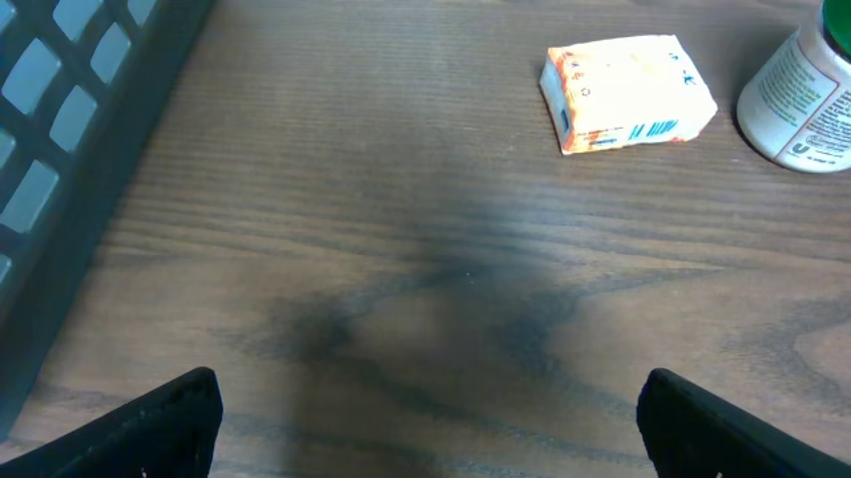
How far does the jar sit to either side of the jaws?
[1] 17.6 centimeters right
[2] 17.6 centimeters left
-> 1
To point directly at the small cube, which way does the arm need to shift in the wrist camera view, upward or downward?
[1] down
[2] up
-> 2
what sideways move puts the gripper in line with the small cube?
[1] 9.7 centimeters right
[2] 9.7 centimeters left
-> 1
